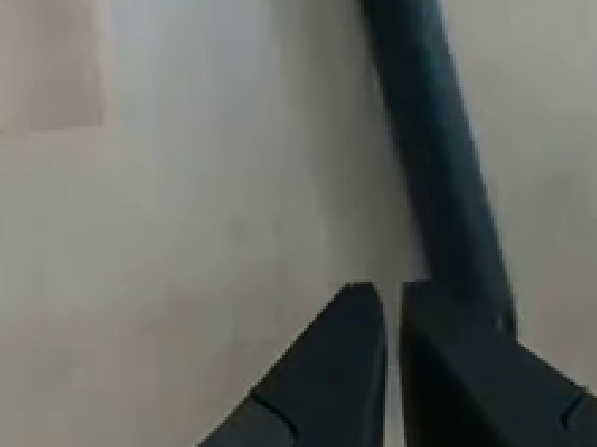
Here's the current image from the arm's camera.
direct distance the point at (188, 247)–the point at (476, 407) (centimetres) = 5.4
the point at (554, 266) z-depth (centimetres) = 12.1
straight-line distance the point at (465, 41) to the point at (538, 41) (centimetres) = 1.1
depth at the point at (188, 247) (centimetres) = 11.7
